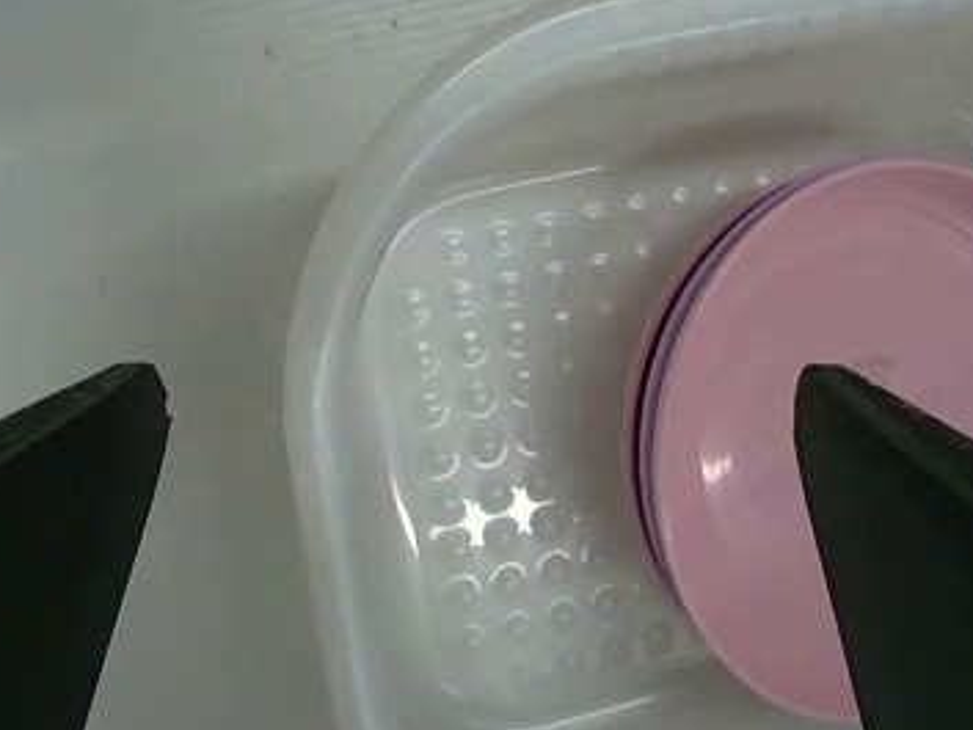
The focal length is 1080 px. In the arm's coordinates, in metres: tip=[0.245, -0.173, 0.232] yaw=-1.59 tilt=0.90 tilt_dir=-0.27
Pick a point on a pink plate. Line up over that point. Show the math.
Pink plate: pixel (910, 274)
Spot straight below the gripper: (327, 298)
Gap right in the image ≈ 0.222 m
Gap up in the image ≈ 0.005 m
Image right, in the arm's axes = (cos(yaw), sin(yaw)) = (cos(-1.59), sin(-1.59)) = (-0.019, -1.000)
Image up, in the arm's axes = (-sin(yaw), cos(yaw)) = (1.000, -0.019)
Move = gap right · image right + gap up · image up = 0.222 · (-0.019, -1.000) + 0.005 · (1.000, -0.019) = (0.001, -0.222) m
Goal = tip + move = (0.245, -0.173) + (0.001, -0.222) = (0.246, -0.395) m
Length of the move = √(0.001² + (-0.222)²) = 0.222 m
Lined up to begin with (within 0.02 m)? 0.222 ≥ 0.02, so no
